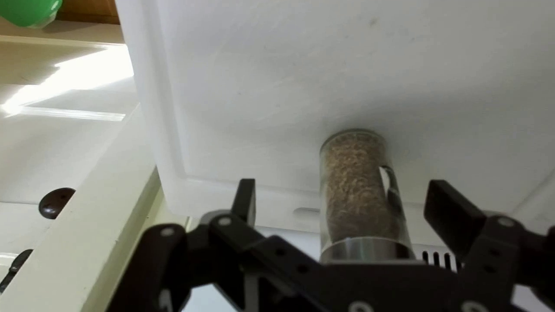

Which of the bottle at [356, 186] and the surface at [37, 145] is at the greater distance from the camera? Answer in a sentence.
Of the bottle at [356, 186] and the surface at [37, 145], the one with the larger depth is the surface at [37, 145].
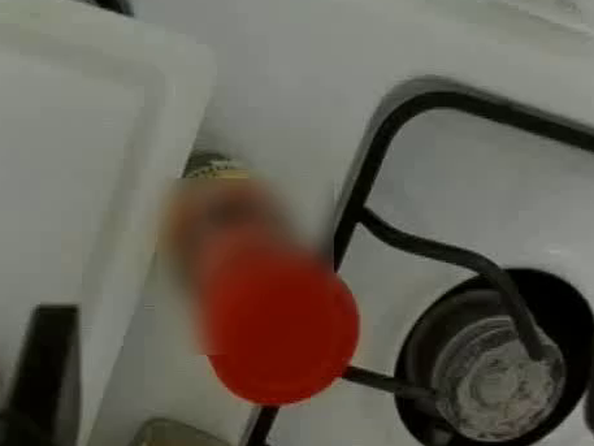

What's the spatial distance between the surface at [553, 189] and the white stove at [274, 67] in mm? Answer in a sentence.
The segment joining the surface at [553, 189] and the white stove at [274, 67] has a length of 147mm.
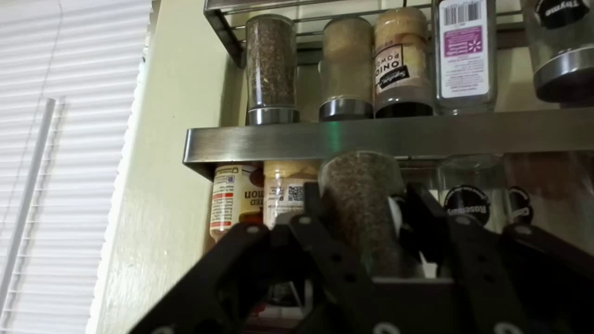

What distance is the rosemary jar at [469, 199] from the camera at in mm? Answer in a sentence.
The camera is separated from the rosemary jar at [469, 199] by 238mm.
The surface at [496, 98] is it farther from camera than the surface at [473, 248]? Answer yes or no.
yes
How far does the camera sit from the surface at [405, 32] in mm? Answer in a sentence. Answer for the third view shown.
From the lens, the surface at [405, 32] is about 264mm away.
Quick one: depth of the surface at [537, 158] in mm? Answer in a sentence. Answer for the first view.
The picture puts the surface at [537, 158] at a depth of 201mm.
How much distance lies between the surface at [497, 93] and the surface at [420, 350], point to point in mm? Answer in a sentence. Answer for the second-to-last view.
The direct distance between the surface at [497, 93] and the surface at [420, 350] works out to 126mm.
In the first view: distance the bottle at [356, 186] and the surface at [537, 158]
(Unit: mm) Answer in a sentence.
Between the bottle at [356, 186] and the surface at [537, 158], the distance is 132mm.
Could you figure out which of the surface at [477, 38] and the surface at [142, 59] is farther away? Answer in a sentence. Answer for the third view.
Of the surface at [477, 38] and the surface at [142, 59], the more distant from the viewpoint is the surface at [142, 59].
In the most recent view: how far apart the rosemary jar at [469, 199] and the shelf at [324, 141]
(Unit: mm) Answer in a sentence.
The real-world distance between the rosemary jar at [469, 199] and the shelf at [324, 141] is approximately 113mm.
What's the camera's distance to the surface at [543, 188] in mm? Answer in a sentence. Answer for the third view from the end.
Judging by eye, the surface at [543, 188] is 220mm from the camera.
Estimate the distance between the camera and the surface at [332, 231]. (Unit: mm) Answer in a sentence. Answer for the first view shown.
The distance between the lens and the surface at [332, 231] is 148mm.
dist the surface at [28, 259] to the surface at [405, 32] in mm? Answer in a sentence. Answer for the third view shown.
The surface at [28, 259] and the surface at [405, 32] sit about 495mm from each other.
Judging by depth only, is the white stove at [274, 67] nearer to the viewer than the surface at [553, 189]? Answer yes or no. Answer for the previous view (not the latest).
yes
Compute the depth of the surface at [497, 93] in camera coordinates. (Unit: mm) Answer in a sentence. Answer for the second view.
The surface at [497, 93] lies at roughly 382mm from the camera.
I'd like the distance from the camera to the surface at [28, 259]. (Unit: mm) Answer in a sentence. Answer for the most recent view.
The z-distance from the camera to the surface at [28, 259] is 421mm.
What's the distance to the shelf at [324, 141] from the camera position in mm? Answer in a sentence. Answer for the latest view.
The shelf at [324, 141] has a depth from the camera of 210mm.
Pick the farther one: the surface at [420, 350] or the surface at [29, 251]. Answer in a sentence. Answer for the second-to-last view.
Of the surface at [420, 350] and the surface at [29, 251], the one with the larger depth is the surface at [420, 350].
